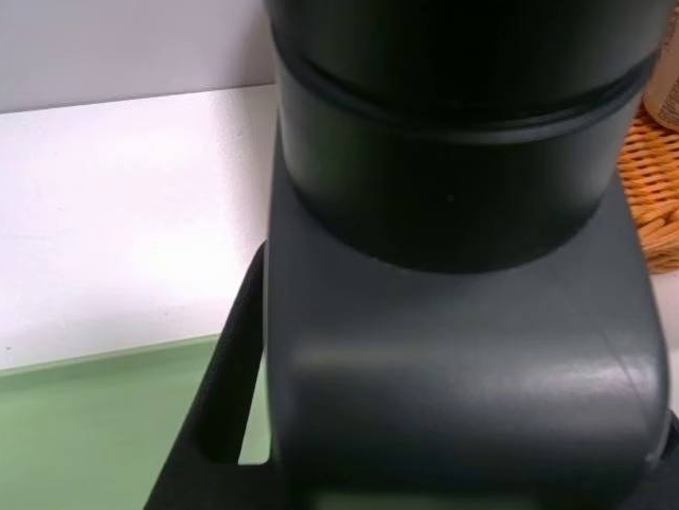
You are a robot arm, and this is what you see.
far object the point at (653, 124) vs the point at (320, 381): the point at (653, 124)
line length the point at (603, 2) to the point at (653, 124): 0.376 m
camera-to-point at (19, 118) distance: 0.378 m
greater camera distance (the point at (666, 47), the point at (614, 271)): the point at (666, 47)
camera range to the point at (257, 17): 0.364 m
